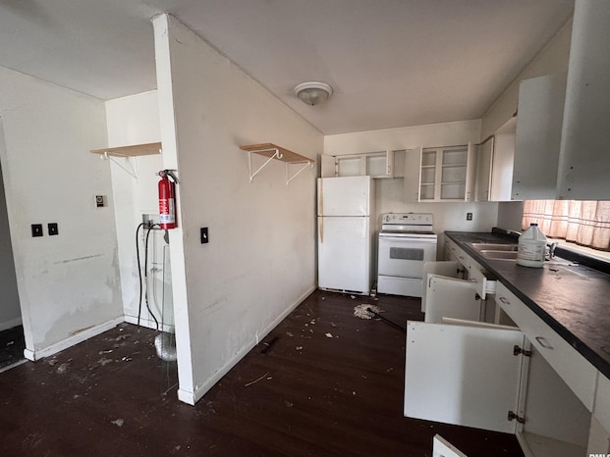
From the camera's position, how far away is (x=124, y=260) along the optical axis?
267cm

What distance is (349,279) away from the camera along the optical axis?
11.4 feet

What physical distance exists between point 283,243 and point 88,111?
217 centimetres

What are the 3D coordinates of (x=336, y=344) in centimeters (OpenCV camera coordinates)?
(28, 102, 229)

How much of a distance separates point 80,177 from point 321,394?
2.71m

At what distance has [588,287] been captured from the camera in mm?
1225

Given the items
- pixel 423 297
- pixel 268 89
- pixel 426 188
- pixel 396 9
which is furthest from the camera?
pixel 426 188

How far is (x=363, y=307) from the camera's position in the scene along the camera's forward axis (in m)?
3.08

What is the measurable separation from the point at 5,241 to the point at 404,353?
4.00 meters

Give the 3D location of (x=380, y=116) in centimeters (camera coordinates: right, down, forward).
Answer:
(89, -132, 307)

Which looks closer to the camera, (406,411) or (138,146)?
(406,411)

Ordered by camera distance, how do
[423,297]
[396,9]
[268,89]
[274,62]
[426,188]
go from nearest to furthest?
[396,9], [274,62], [268,89], [423,297], [426,188]

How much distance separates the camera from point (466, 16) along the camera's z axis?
1.42m

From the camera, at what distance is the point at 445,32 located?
1562 mm

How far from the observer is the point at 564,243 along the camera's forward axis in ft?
6.28

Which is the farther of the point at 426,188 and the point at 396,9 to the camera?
the point at 426,188

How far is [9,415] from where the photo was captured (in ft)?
5.10

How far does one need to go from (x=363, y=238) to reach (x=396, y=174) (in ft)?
3.52

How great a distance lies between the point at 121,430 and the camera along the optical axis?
1.46 m

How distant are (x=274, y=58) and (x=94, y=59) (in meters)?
1.22

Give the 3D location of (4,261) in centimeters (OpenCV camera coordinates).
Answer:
(-304, 33, 266)

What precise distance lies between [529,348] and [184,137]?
210 cm

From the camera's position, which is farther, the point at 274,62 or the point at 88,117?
the point at 88,117
